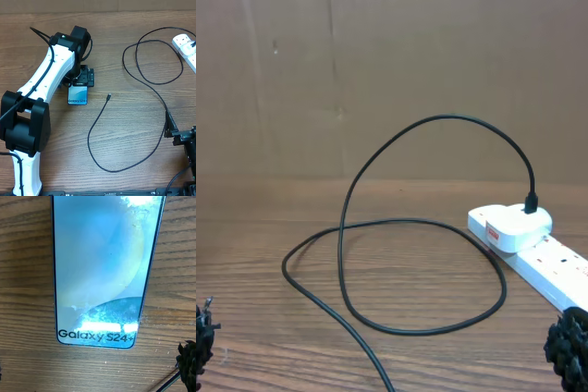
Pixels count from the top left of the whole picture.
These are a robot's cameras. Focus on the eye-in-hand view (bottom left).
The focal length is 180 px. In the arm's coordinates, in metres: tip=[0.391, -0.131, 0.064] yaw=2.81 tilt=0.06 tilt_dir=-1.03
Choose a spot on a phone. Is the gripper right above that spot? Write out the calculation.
Phone: pixel (101, 272)
Where the gripper would land: (87, 304)
Offset right in the picture ≈ 0.010 m
Offset up in the picture ≈ 0.028 m
Picture right, in the arm's axes = (cos(yaw), sin(yaw)) = (cos(2.81), sin(2.81)) = (-0.946, 0.326)
Picture up, in the arm's axes = (-sin(yaw), cos(yaw)) = (-0.326, -0.946)
Move = offset right × picture right + offset up × picture up = 0.010 × (-0.946, 0.326) + 0.028 × (-0.326, -0.946) = (-0.019, -0.023) m
Goal = tip + move = (0.391, -0.131) + (-0.019, -0.023) = (0.372, -0.154) m
Length of the move = √((-0.019)² + (-0.023)²) = 0.030 m
Lined up (within 0.02 m)? 0.030 ≥ 0.02, so no
